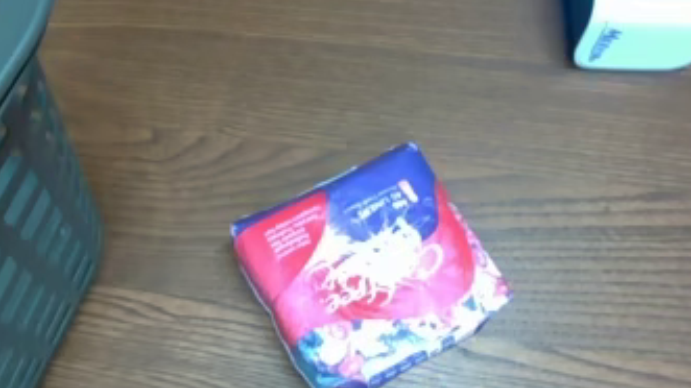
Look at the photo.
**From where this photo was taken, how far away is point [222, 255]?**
around 0.464 m

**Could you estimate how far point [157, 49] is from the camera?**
around 0.522 m

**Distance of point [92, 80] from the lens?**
around 0.508 m

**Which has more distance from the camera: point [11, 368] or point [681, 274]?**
point [681, 274]

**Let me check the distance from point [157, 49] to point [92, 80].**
around 0.056 m

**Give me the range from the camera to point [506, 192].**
around 0.498 m

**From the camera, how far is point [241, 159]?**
around 0.492 m

